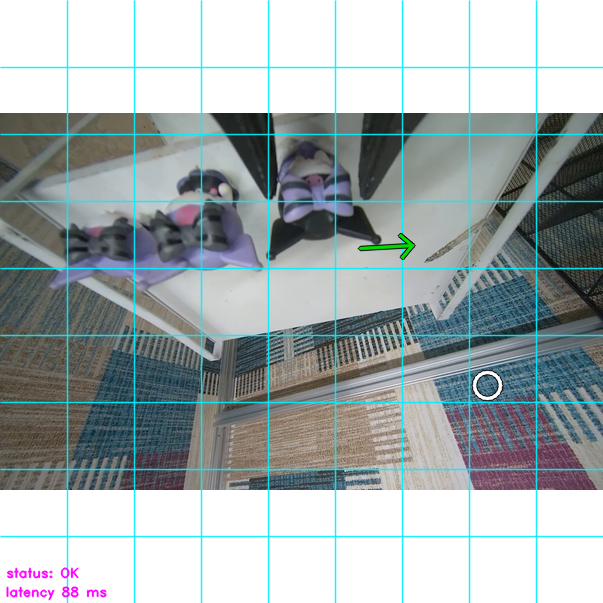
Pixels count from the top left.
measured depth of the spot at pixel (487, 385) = 36.3 centimetres
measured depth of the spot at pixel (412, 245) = 17.9 centimetres
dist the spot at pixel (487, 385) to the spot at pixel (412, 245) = 33.3 centimetres
